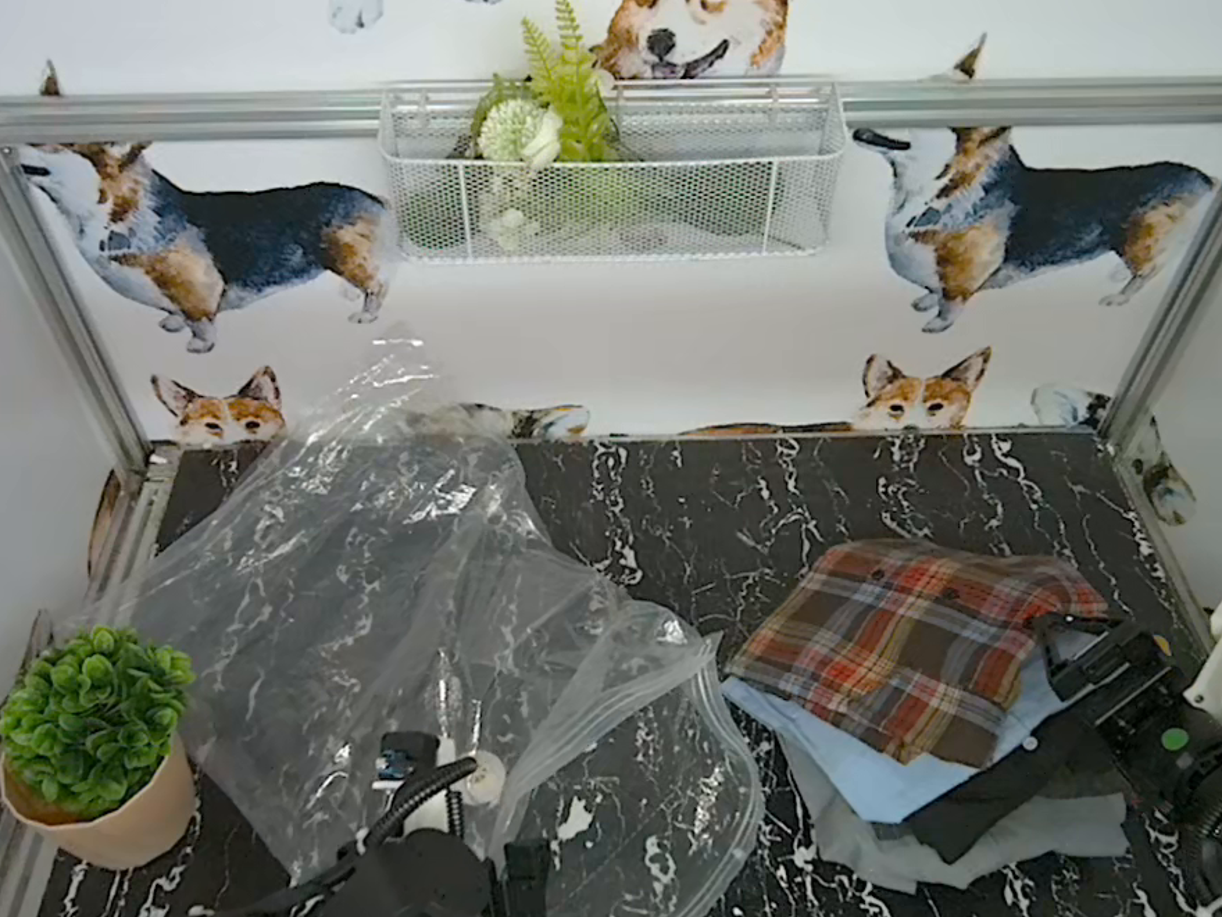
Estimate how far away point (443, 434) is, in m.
1.260
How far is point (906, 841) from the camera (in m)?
0.864
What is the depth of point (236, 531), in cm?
113.6
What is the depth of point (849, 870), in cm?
89.4
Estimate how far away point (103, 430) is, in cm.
120.8
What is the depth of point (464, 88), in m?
0.905
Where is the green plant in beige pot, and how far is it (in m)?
(96, 763), 0.825 m
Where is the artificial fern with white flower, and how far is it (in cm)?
(560, 111), 83.2 cm
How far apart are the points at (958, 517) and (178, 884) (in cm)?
87.8
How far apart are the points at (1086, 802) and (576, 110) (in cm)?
72.1
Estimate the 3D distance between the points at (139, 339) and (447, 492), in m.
0.383
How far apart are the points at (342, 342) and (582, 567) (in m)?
0.361
